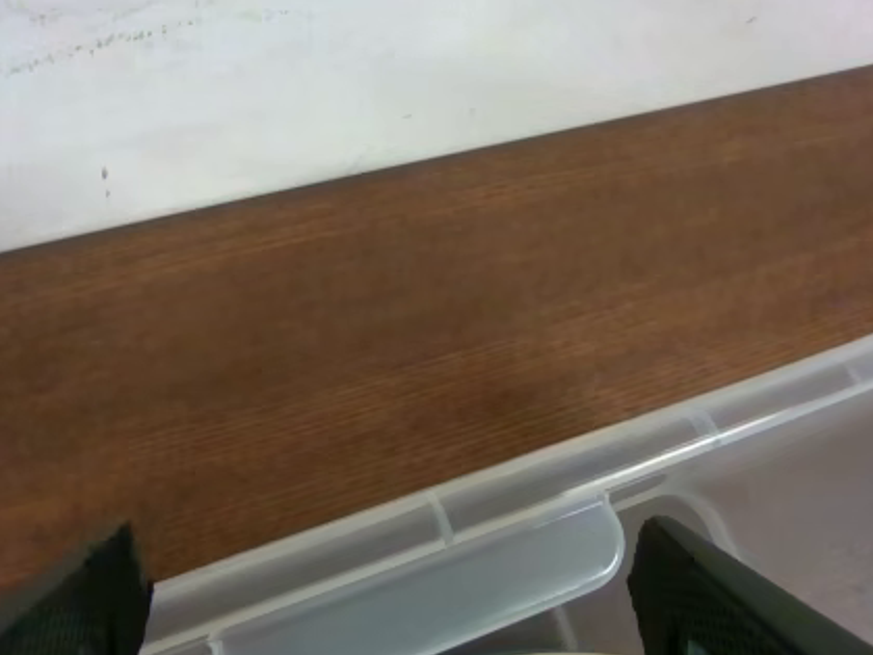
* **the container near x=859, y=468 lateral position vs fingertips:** 18.1 centimetres to the right
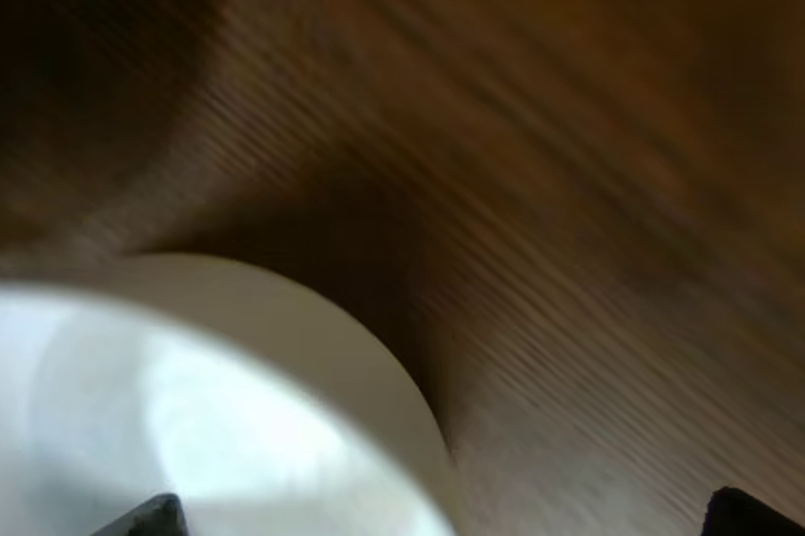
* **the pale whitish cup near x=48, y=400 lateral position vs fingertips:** 8.5 centimetres to the left
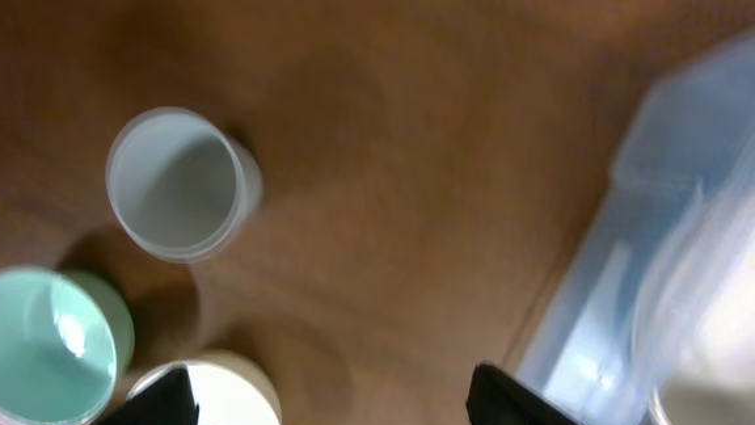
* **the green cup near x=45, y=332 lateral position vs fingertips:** 24.0 centimetres to the left
